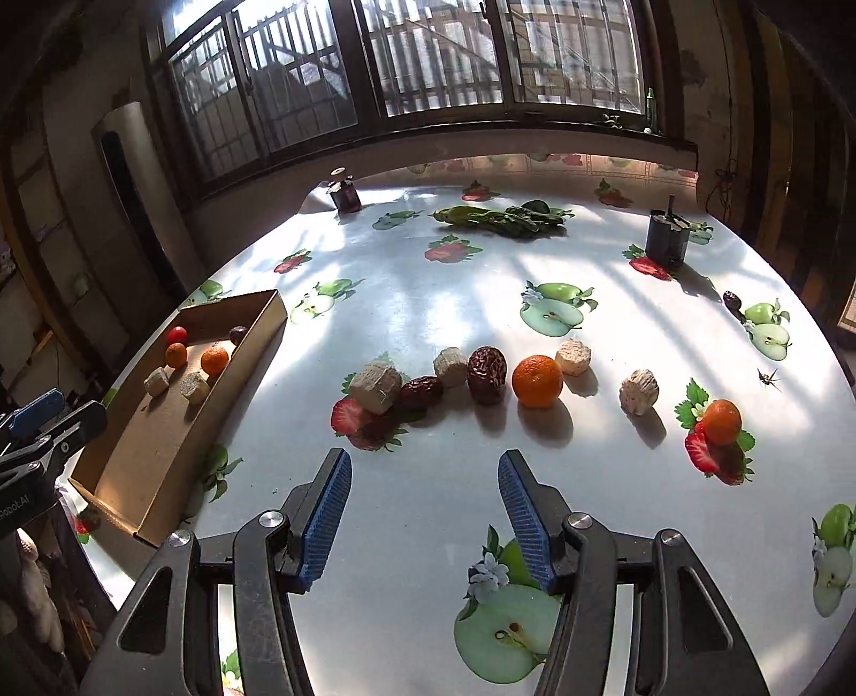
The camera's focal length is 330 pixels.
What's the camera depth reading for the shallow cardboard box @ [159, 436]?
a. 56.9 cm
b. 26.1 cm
b. 26.1 cm
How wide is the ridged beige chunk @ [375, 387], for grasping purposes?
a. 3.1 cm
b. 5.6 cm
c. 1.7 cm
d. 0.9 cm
a. 3.1 cm
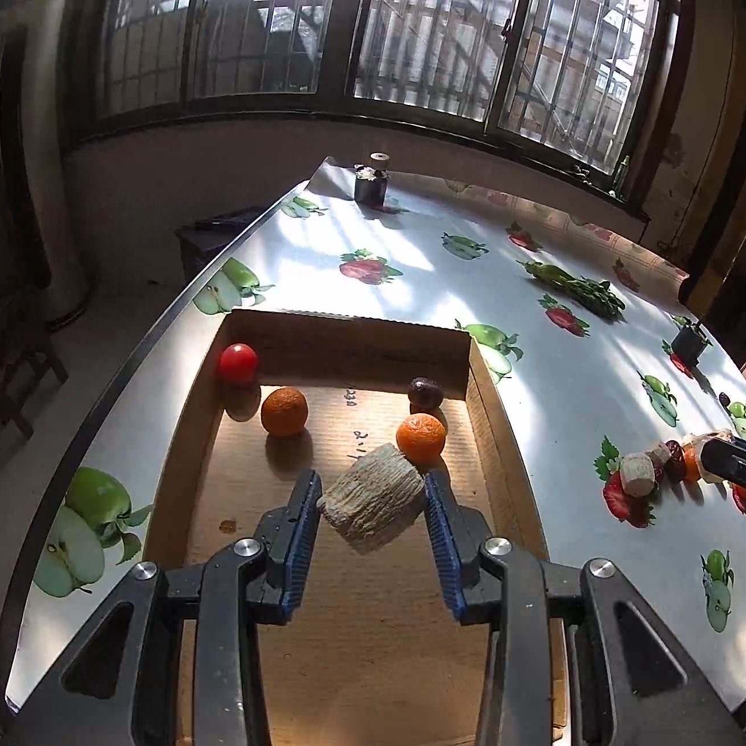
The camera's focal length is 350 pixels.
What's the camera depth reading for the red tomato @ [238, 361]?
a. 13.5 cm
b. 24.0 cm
b. 24.0 cm
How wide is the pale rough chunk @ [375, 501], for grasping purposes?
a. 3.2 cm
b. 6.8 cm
a. 3.2 cm
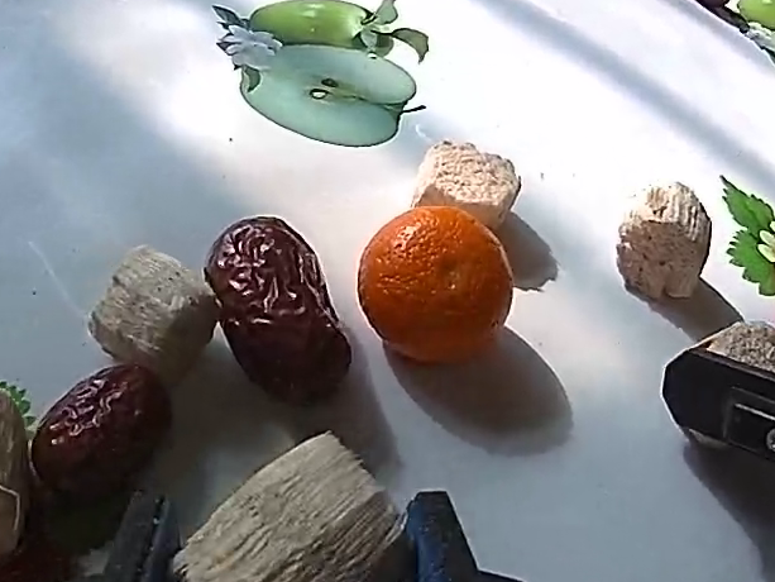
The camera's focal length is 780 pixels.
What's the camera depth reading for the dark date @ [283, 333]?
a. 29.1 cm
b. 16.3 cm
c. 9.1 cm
b. 16.3 cm
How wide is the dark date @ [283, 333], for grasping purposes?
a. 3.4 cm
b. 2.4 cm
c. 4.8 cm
b. 2.4 cm
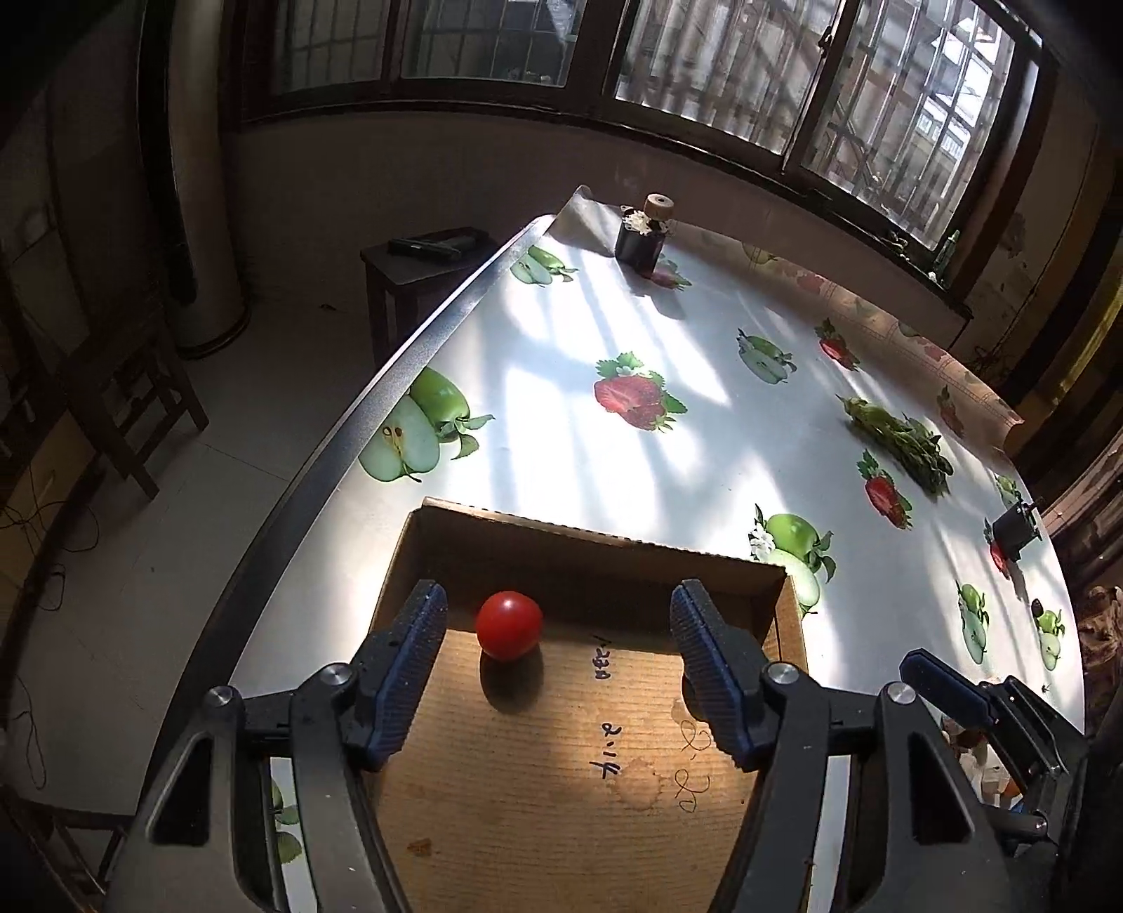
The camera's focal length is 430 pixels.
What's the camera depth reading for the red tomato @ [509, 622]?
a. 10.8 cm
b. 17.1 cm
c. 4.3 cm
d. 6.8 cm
b. 17.1 cm
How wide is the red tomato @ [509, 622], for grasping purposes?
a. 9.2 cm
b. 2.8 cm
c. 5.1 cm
b. 2.8 cm
